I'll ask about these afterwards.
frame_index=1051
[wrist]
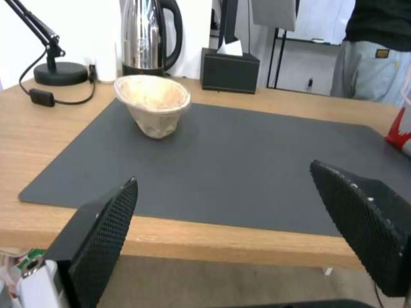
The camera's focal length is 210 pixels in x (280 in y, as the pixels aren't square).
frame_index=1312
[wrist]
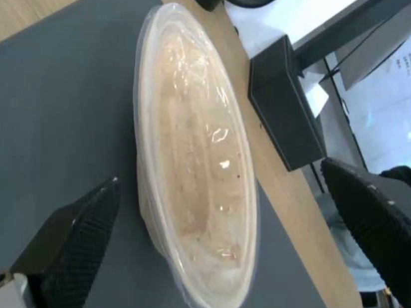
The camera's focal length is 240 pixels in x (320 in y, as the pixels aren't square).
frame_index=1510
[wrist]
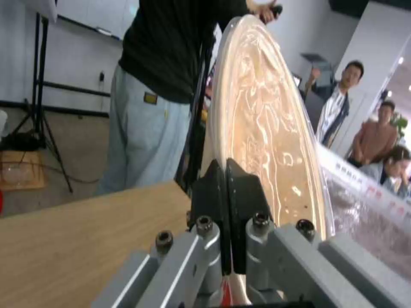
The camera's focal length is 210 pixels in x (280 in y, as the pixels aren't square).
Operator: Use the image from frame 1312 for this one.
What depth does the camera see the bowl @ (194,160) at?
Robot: 24.1 centimeters
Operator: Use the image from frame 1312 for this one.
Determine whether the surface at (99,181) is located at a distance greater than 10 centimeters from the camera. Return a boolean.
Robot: true
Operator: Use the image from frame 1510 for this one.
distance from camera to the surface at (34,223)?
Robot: 40.8 centimeters
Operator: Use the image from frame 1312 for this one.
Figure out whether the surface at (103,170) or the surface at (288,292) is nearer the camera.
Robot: the surface at (103,170)
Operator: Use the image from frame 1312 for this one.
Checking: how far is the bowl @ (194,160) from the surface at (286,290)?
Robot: 26.9 centimeters
